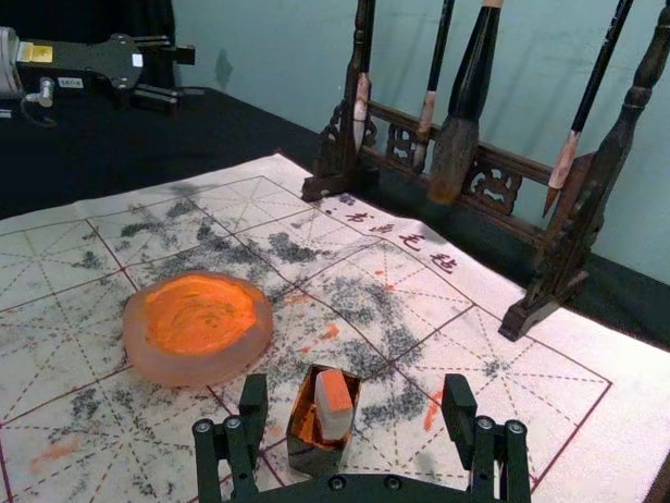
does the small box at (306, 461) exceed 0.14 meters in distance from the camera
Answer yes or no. Yes
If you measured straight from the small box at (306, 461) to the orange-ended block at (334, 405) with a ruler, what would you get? Roughly 0.055 meters
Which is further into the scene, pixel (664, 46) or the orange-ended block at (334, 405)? Pixel (664, 46)
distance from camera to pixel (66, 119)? Roughly 0.632 meters
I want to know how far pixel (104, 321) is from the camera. Roughly 0.291 meters
